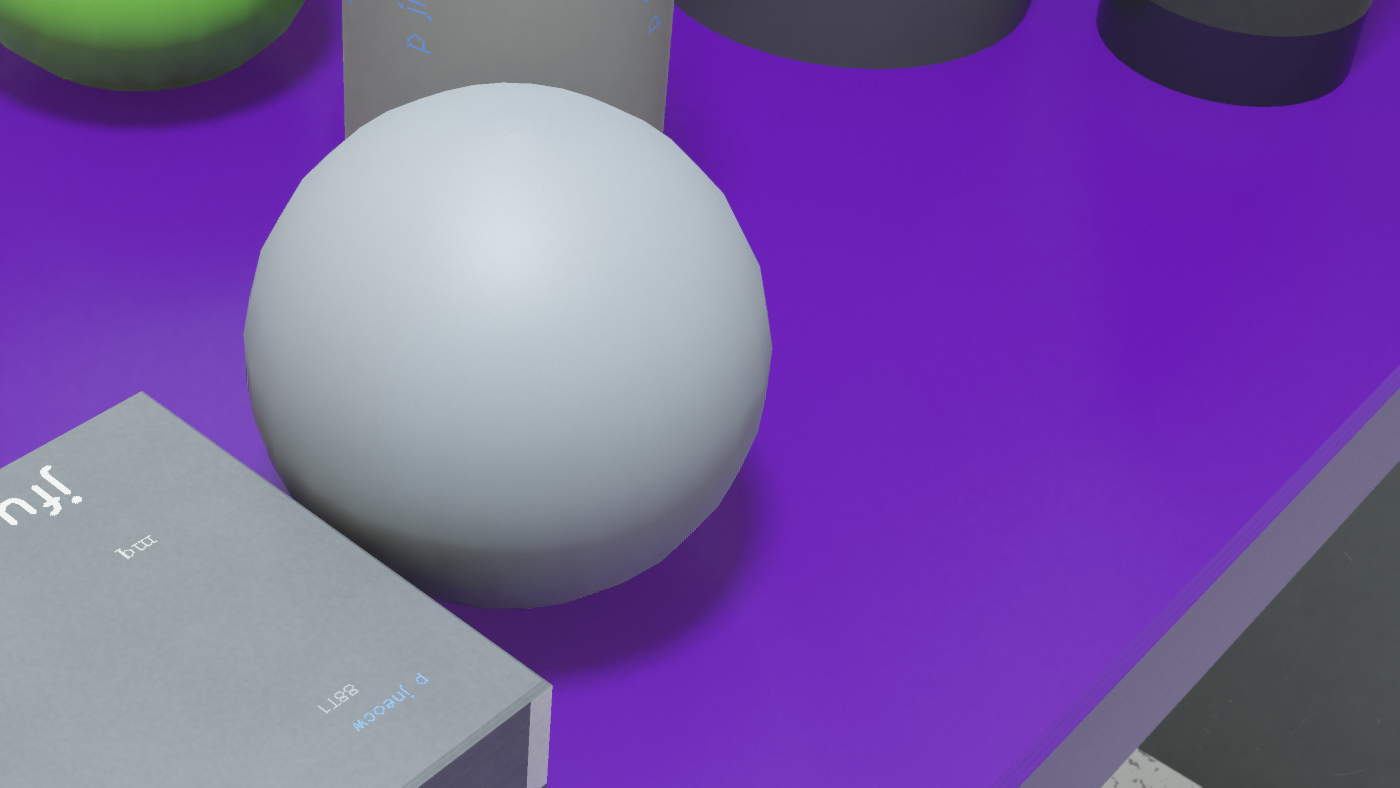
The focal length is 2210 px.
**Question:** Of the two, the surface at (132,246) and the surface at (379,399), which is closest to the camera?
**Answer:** surface at (379,399)

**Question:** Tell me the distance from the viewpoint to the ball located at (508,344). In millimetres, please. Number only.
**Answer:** 250

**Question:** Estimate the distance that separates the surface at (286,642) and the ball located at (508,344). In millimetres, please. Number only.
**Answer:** 42

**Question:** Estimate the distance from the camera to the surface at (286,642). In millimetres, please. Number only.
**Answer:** 248

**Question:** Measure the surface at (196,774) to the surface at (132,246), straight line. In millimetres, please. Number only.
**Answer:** 136

